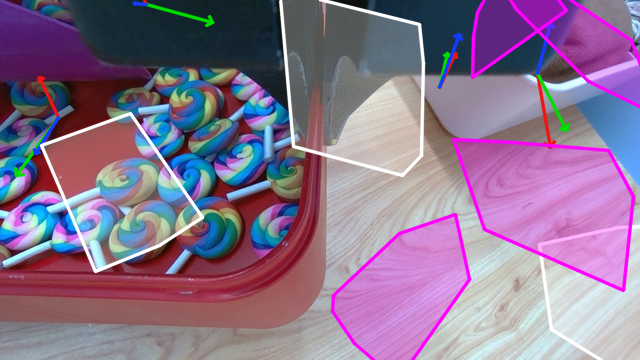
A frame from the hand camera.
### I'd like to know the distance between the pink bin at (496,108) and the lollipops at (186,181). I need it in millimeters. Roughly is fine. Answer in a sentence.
As the crow flies, the pink bin at (496,108) to the lollipops at (186,181) is 203mm.

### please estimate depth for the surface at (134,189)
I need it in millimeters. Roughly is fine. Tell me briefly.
Measured from the camera, the surface at (134,189) is 157mm away.

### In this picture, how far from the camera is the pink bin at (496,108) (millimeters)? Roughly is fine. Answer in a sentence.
Measured from the camera, the pink bin at (496,108) is 220mm away.

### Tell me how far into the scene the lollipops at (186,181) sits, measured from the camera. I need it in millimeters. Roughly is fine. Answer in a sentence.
The range from the camera to the lollipops at (186,181) is 158mm.

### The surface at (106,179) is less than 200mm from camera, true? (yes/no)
Yes.

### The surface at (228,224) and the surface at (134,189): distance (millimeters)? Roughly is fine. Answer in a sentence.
The real-world distance between the surface at (228,224) and the surface at (134,189) is approximately 52mm.

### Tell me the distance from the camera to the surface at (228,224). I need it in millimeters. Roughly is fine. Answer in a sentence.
Relative to the camera, the surface at (228,224) sits at a depth of 148mm.

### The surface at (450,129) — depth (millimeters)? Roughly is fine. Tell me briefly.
The surface at (450,129) sits 260mm from the camera.

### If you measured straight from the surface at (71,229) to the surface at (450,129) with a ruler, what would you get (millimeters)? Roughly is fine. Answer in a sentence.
The surface at (71,229) and the surface at (450,129) sit about 256mm from each other.

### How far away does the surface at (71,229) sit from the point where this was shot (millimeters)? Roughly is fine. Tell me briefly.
The camera is separated from the surface at (71,229) by 149mm.

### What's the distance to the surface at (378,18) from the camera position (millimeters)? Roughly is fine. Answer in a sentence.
Along the camera's viewing axis, the surface at (378,18) is 30mm out.

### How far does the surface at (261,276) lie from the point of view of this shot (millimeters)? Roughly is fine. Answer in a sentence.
Along the camera's viewing axis, the surface at (261,276) is 86mm out.

